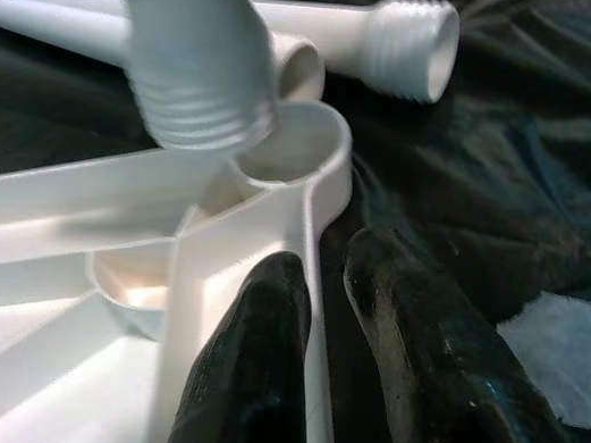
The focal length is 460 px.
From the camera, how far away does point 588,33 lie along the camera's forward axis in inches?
8.42

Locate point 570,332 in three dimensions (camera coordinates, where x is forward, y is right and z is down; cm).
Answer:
(13.2, 7.8, 3.1)

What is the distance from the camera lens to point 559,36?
213mm

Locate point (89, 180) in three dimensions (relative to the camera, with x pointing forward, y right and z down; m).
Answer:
(0.193, -0.088, -0.018)

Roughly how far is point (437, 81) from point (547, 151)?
0.054 metres

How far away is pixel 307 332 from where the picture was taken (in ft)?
0.284

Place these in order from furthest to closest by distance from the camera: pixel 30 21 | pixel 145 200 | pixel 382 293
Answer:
pixel 30 21
pixel 145 200
pixel 382 293

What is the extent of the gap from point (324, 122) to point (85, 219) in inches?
4.45

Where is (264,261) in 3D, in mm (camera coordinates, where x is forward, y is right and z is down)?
(95, -6, 8)

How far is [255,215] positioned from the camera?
0.154m

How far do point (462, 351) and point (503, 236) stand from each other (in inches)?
4.16

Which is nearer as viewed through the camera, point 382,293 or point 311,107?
point 382,293

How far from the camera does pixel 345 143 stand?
0.550 feet

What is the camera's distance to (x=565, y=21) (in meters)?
0.220

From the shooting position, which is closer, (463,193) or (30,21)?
(463,193)

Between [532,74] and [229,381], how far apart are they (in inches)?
7.82

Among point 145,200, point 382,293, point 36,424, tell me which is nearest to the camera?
point 382,293

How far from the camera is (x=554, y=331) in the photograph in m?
0.133

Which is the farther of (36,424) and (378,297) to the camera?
(36,424)

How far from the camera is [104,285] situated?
15.3 centimetres

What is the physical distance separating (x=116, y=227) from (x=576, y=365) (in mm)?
171

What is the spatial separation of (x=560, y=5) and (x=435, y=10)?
8.5 centimetres

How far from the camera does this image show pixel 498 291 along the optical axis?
144 mm
